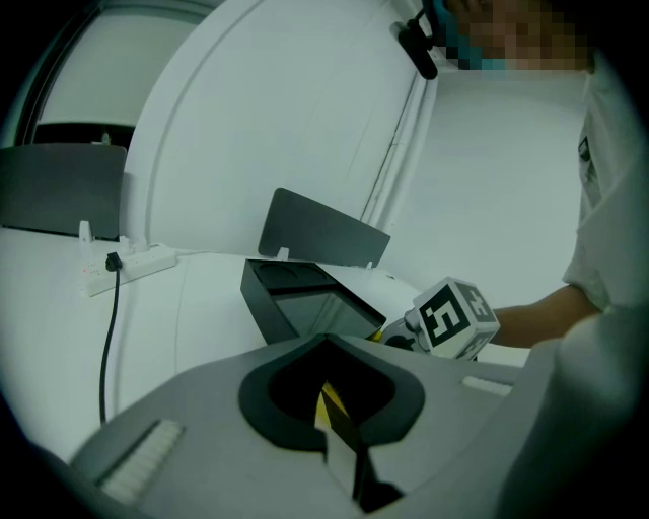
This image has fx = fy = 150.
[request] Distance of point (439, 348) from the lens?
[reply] Roughly 0.123 m.
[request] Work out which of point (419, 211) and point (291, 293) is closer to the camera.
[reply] Point (291, 293).
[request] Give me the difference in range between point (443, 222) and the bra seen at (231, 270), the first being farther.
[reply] No bra visible.
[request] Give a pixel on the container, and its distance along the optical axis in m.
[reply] (304, 294), 0.300 m
